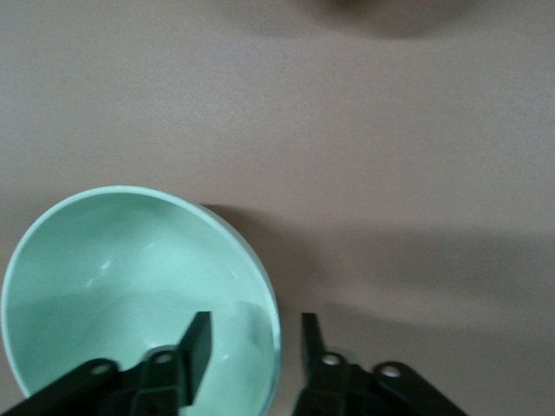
Question: Quick one: depth of the spot at (492, 258)? Round it.
Answer: 17 centimeters

Question: What's the z-distance of the green bowl at (131, 286) from the camera? Round it.
Answer: 19 centimeters

Question: What's the 3D distance the spot at (131, 309) to the spot at (247, 324)? Round it.
Answer: 7 centimeters

Question: Distance of the spot at (247, 324) from the lens? Round it.
Answer: 18 centimeters

Question: Less than 7 centimeters between the lens and the spot at (437, 170)?
Answer: no

Question: How far does the camera sit from the spot at (295, 163)? Round it.
Answer: 18 centimeters

